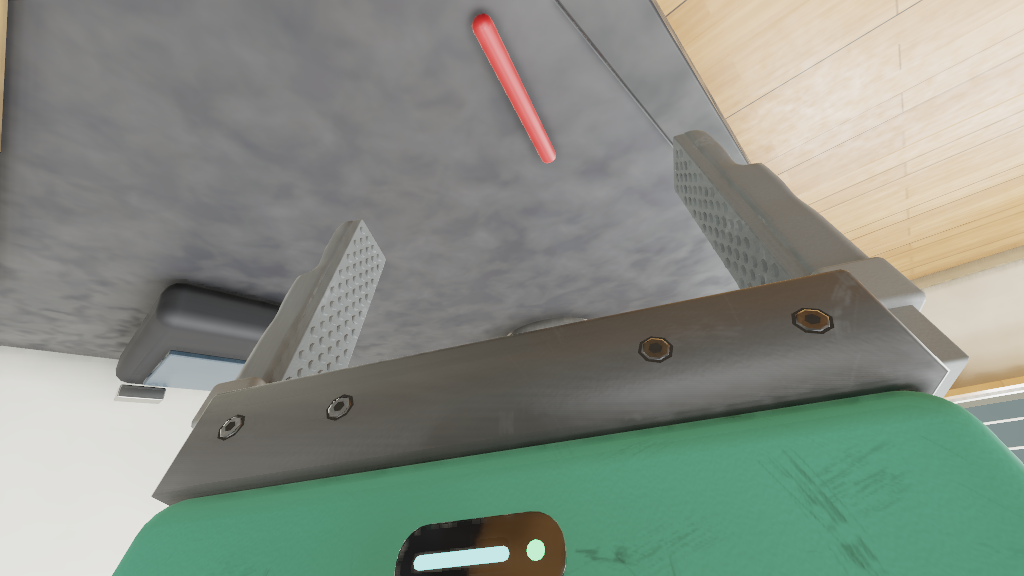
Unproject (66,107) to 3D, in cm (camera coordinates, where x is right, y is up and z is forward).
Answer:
(-28.9, 11.7, 26.9)

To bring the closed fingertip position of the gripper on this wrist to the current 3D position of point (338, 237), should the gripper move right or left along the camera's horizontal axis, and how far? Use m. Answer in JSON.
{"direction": "left", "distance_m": 0.061}

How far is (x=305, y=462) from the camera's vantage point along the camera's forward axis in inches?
2.41

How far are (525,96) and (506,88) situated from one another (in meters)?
0.016

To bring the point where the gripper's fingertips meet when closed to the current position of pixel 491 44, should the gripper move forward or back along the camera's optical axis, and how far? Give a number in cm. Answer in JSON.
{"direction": "forward", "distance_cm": 10.0}

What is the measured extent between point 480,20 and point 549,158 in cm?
12.1

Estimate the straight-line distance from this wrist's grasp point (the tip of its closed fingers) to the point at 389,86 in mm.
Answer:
188

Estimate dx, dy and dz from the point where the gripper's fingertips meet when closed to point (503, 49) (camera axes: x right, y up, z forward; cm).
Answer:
(-0.6, 11.7, 10.7)

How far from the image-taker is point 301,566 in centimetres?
4.9

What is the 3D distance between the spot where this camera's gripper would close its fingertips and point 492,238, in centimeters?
30.3

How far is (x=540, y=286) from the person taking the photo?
0.564 m

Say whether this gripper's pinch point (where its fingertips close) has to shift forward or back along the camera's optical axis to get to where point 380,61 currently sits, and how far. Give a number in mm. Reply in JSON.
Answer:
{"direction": "forward", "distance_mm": 114}

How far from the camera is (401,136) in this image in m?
0.318

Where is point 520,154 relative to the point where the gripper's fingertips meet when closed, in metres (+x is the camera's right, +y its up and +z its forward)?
(0.006, 0.082, 0.198)

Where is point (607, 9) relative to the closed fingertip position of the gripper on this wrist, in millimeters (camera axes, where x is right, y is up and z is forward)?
(56, 135, 96)

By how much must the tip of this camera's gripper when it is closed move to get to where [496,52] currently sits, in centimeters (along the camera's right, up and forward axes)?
(-1.1, 11.5, 10.5)

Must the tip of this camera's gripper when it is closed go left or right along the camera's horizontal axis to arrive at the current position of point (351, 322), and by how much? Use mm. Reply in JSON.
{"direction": "left", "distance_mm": 52}

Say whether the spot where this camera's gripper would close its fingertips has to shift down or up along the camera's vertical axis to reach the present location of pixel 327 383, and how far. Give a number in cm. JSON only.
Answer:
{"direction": "down", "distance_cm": 4.7}

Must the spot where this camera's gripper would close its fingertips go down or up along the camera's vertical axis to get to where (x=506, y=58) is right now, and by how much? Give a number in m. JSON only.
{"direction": "up", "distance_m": 0.114}
